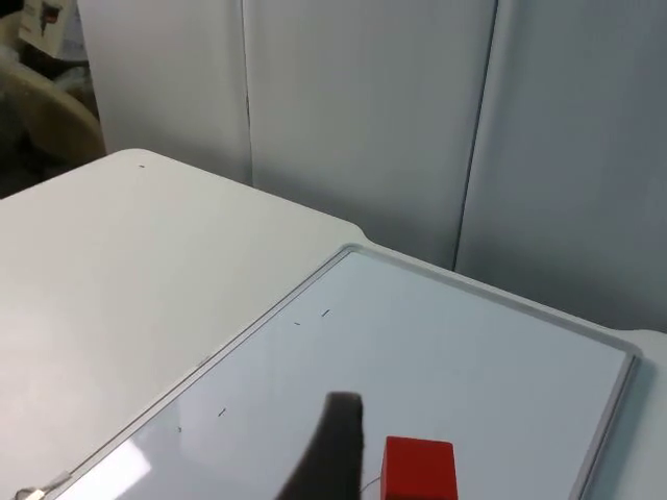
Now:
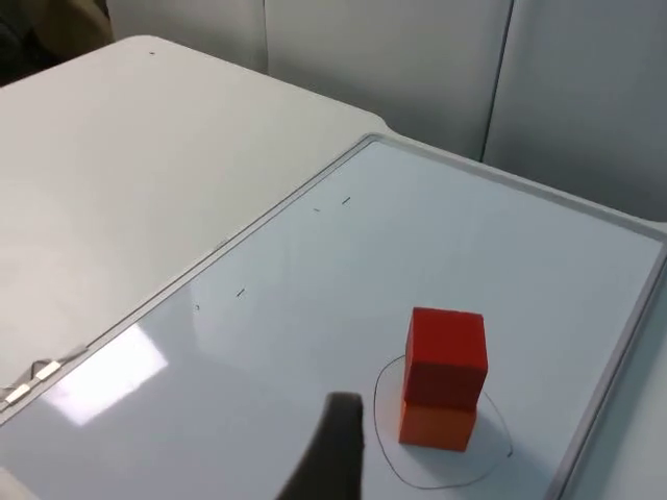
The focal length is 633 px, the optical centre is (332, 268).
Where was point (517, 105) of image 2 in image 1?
[485, 218]
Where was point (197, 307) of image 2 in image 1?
[179, 430]
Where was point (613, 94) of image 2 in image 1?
[572, 210]
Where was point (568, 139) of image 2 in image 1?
[534, 249]
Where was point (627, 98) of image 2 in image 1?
[586, 214]
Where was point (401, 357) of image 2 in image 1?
[378, 480]
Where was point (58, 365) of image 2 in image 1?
[43, 493]
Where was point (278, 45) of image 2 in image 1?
[262, 158]
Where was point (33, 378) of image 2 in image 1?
out of view
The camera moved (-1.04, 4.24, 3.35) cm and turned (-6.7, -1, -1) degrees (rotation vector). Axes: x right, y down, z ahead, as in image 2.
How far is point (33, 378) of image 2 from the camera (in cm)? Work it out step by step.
Same point in image 1: out of view, so can't triangulate
Estimated depth ≈ 52.8 cm
